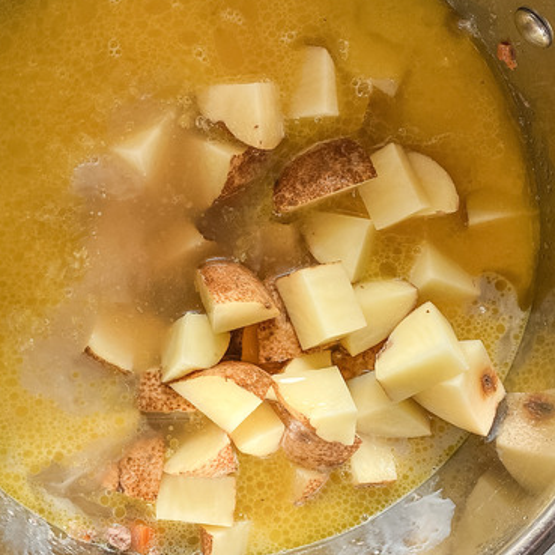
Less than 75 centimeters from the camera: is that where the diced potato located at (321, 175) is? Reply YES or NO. YES.
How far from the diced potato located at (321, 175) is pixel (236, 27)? The diced potato located at (321, 175) lies at a distance from pixel (236, 27) of about 6.1 centimeters.
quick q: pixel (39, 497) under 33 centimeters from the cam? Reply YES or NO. NO.
